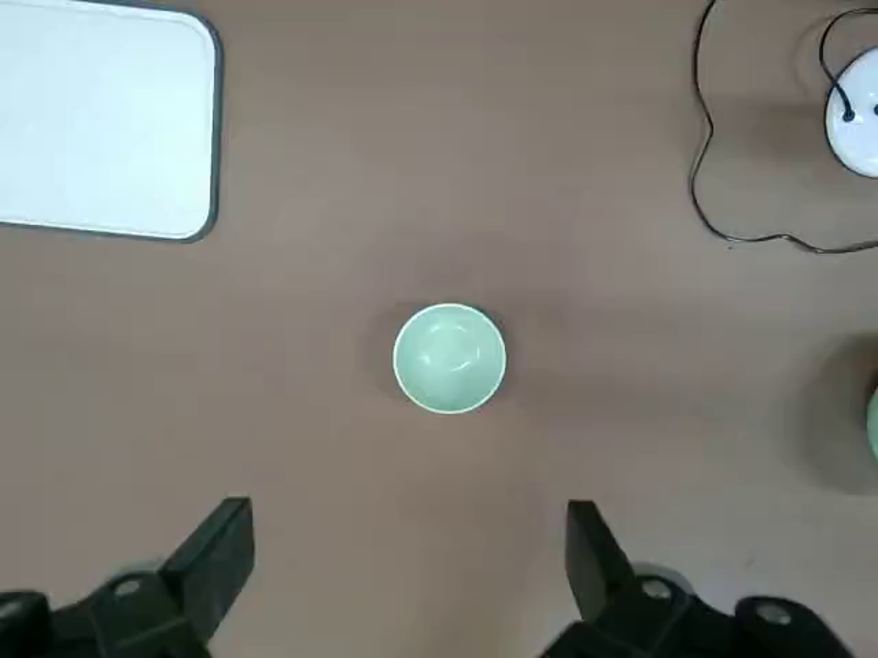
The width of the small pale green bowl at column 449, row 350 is 4.9 inches.
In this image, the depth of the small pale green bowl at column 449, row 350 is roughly 23.9 inches.
